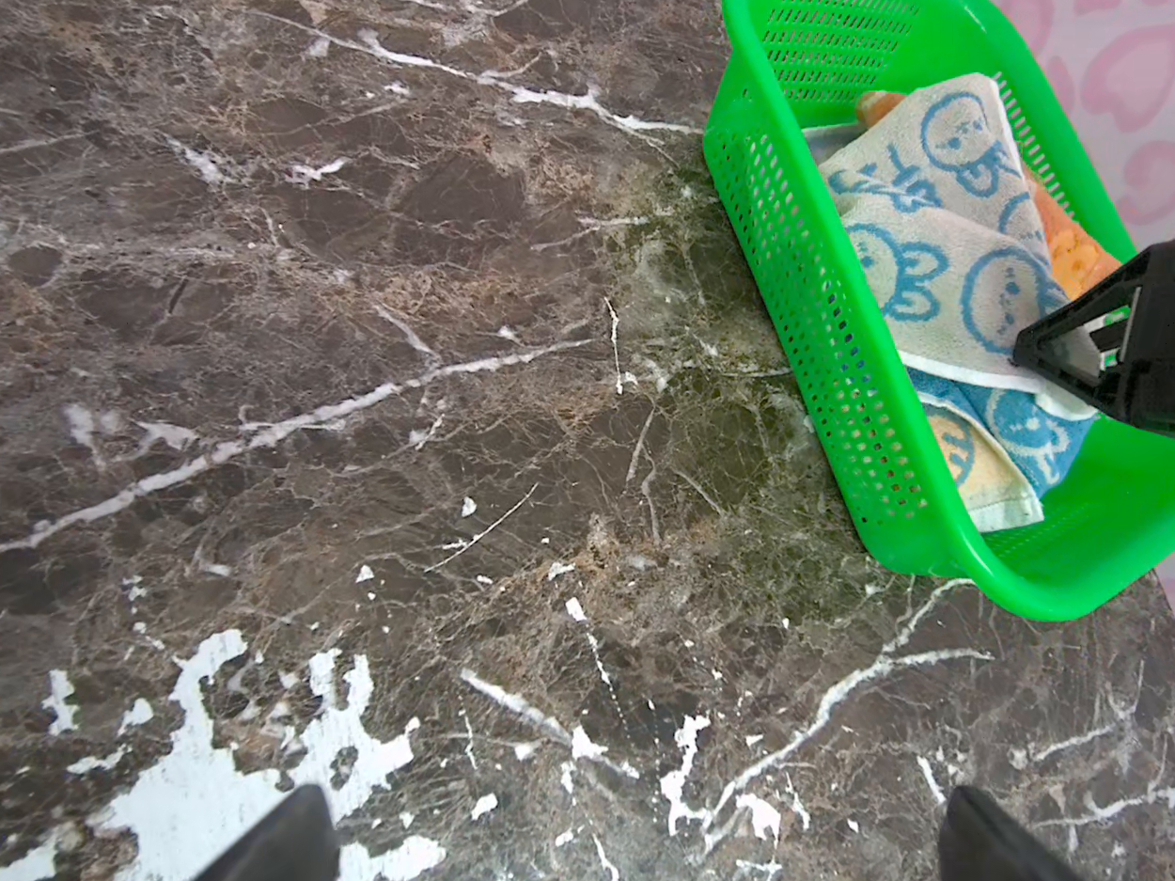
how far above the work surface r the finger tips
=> around 19.8 centimeters
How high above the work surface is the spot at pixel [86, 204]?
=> around 0.0 centimeters
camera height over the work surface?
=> around 29.5 centimeters
